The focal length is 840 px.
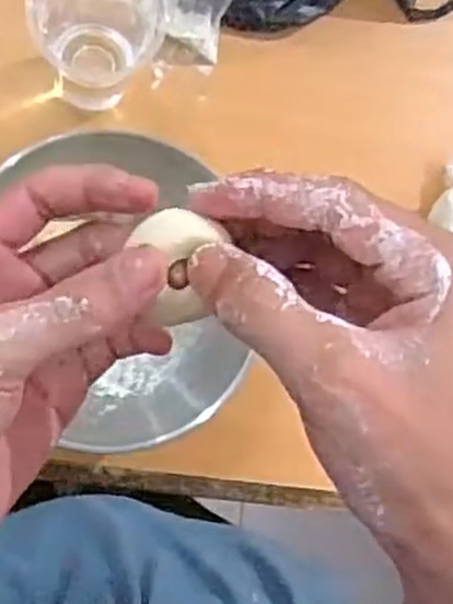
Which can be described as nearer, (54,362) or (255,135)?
(54,362)

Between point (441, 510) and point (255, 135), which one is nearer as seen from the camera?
point (441, 510)

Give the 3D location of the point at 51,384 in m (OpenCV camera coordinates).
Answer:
(-0.066, 0.031, 0.313)

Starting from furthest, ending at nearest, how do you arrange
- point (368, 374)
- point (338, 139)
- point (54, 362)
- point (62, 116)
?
1. point (338, 139)
2. point (62, 116)
3. point (54, 362)
4. point (368, 374)

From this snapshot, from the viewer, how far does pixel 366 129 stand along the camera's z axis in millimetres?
751

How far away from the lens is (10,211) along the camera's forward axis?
0.289 metres

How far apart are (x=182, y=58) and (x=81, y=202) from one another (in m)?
0.425

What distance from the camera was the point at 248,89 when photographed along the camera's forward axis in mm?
704

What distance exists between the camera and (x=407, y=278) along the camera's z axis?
0.247 meters

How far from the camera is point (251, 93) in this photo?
2.320 feet

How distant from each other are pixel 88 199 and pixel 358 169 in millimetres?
508

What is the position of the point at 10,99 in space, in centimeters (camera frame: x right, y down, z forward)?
(-17.1, -16.0, 65.3)

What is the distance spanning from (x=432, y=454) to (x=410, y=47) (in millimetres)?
579

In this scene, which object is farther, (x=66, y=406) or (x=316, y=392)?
(x=66, y=406)

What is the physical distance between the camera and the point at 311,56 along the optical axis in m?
0.711

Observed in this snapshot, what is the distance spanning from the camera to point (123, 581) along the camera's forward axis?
45.4cm

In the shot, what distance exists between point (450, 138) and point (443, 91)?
0.042 meters

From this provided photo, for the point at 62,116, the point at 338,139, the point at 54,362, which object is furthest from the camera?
the point at 338,139

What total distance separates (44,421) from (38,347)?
0.069 meters

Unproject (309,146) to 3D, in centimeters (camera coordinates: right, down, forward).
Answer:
(7.1, -13.5, 74.0)

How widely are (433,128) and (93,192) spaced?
21.44 inches

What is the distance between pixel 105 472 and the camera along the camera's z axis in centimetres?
65.0

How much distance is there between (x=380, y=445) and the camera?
231 millimetres
